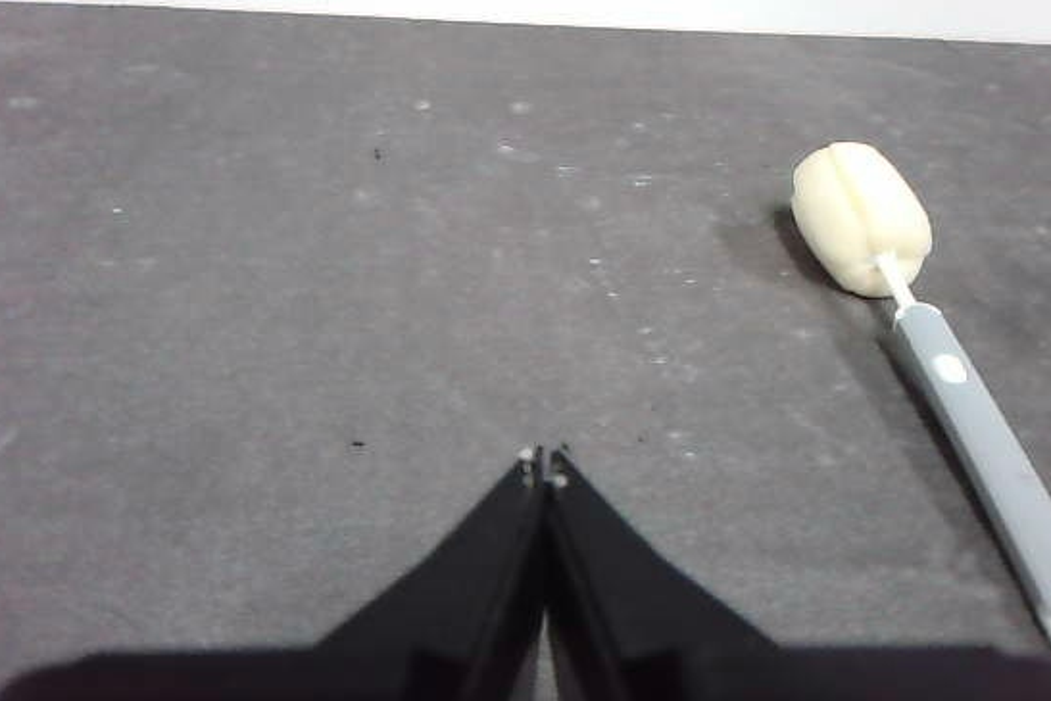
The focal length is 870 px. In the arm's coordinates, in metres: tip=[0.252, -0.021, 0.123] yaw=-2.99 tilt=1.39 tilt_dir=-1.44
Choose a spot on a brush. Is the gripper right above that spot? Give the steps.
Brush: pixel (961, 392)
Where the gripper would land: below the picture
Error right in the picture ≈ 0.167 m
Error up in the picture ≈ 0.165 m
Picture right, in the arm's axes = (cos(yaw), sin(yaw)) = (cos(-2.99), sin(-2.99)) = (-0.989, -0.151)
Picture up, in the arm's axes = (-sin(yaw), cos(yaw)) = (0.151, -0.989)
Move = error right · picture right + error up · picture up = 0.167 · (-0.989, -0.151) + 0.165 · (0.151, -0.989) = (-0.140, -0.188) m
Target = tip + move = (0.252, -0.021) + (-0.140, -0.188) = (0.112, -0.209) m
Distance to move = √((-0.140)² + (-0.188)²) = 0.234 m
Lined up (within 0.02 m)? 0.234 ≥ 0.02, so no
